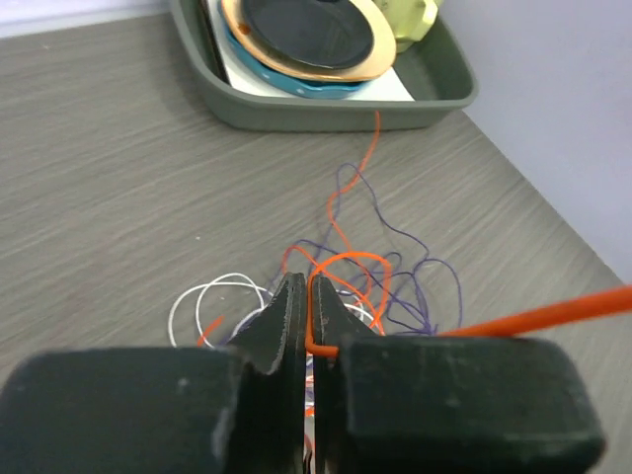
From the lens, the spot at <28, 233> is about 11.4 inches away.
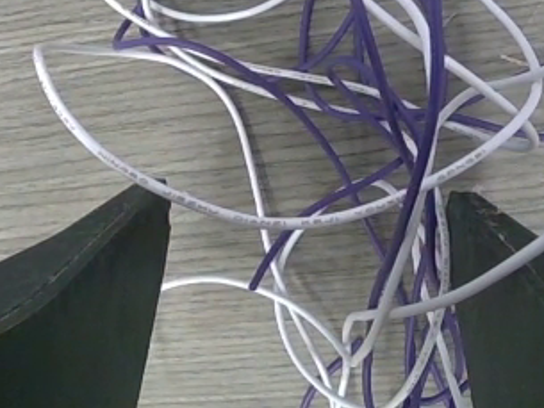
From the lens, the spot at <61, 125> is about 7.9 inches away.
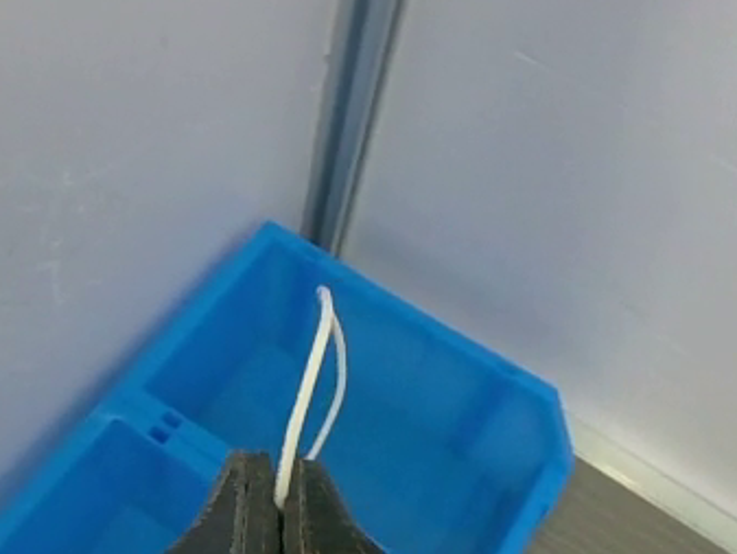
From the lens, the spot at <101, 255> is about 15.5 inches away.
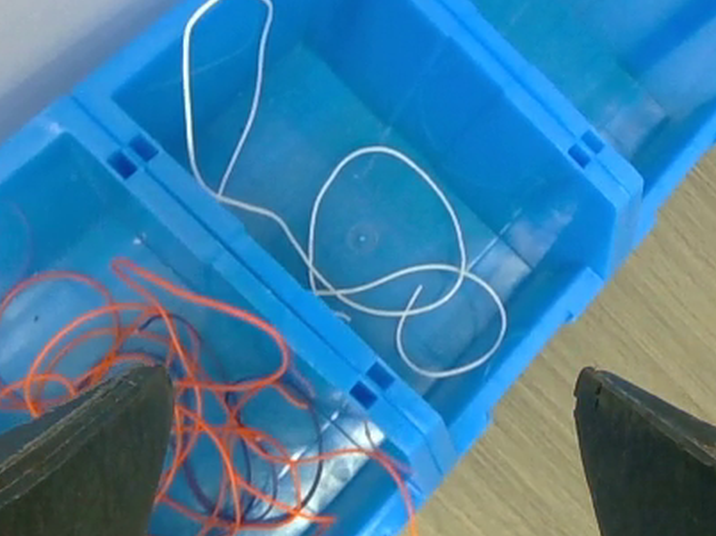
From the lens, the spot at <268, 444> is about 14.9 inches away.
